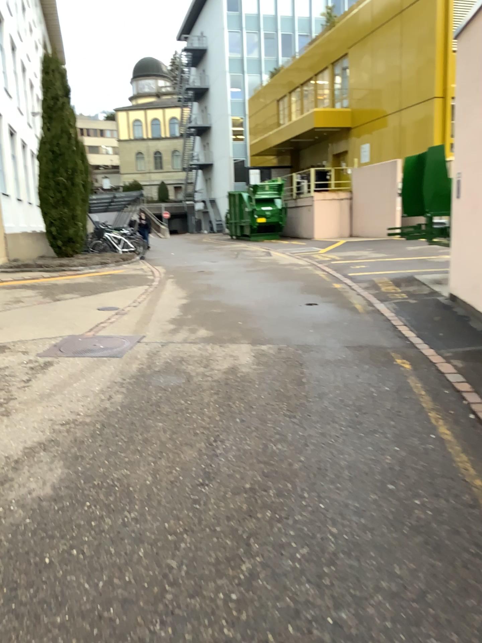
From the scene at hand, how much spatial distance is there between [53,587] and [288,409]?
2.00m

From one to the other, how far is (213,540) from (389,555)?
727mm

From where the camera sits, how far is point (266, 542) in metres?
2.23

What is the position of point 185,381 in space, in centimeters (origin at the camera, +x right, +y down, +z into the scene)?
(-43, 53, 420)

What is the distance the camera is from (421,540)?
225 cm

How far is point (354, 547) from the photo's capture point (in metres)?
2.20

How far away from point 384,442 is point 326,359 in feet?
5.35

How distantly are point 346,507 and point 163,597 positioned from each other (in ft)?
3.18

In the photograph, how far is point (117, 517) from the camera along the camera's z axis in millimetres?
2408

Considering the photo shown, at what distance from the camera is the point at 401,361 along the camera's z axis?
4613 millimetres

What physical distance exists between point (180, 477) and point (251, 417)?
88 centimetres

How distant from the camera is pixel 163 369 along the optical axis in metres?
4.50

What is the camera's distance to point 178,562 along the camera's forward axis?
2.10m

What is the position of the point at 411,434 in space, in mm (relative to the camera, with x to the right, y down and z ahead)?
(1054, 737, 3244)

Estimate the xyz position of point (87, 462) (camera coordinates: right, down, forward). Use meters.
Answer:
(-0.84, 0.82, 2.93)

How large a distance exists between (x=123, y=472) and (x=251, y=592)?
1.10 metres

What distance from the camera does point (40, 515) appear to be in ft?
8.02

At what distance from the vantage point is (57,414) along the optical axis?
3592 millimetres
